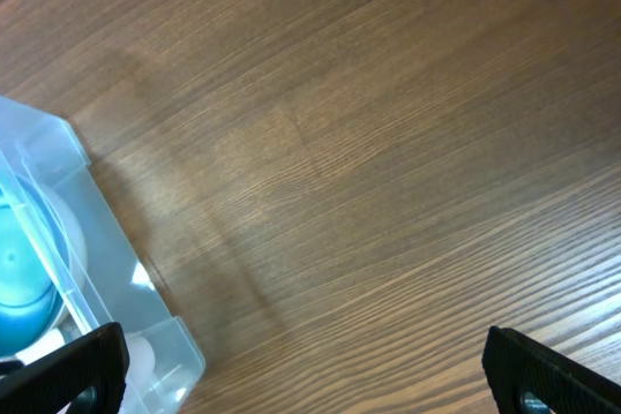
Q: How far to go forward till I'm level with the container at pixel (x=9, y=137)?
A: approx. 10 inches
Q: Horizontally speaking, is the container at pixel (x=9, y=137) right of the tool tip? Answer yes or no.
A: no
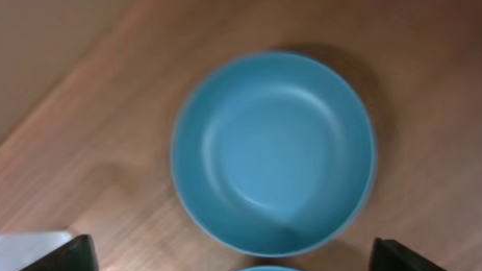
Q: How far to go forward till I'm level with the blue bowl at pixel (x=273, y=151)?
A: approx. 10 inches
Q: Horizontally speaking, is the blue bowl at pixel (x=273, y=151) right of the tool tip? Answer yes or no.
A: yes
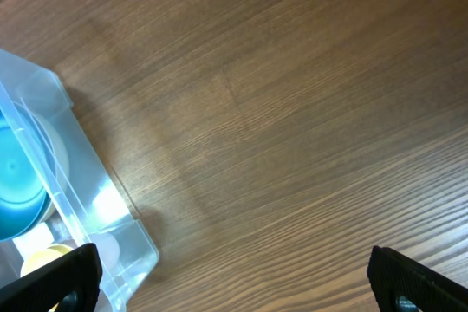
Q: How far to go forward till I'm level with the container at pixel (x=93, y=219)?
A: approx. 8 inches
Q: Horizontally speaking, is the container at pixel (x=93, y=219) right of the tool tip? Answer yes or no.
A: no
